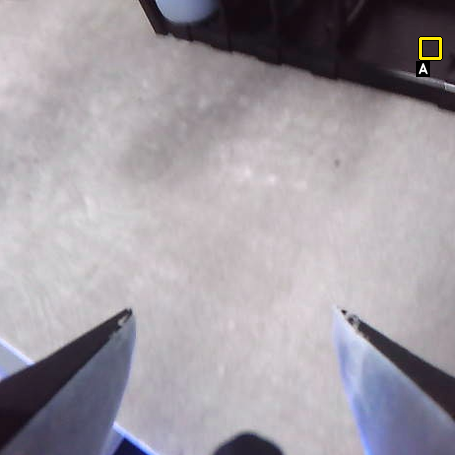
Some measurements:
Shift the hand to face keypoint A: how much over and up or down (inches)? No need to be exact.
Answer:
6 inches to the right; 3 inches up.
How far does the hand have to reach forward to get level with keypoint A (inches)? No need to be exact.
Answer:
~12 inches.
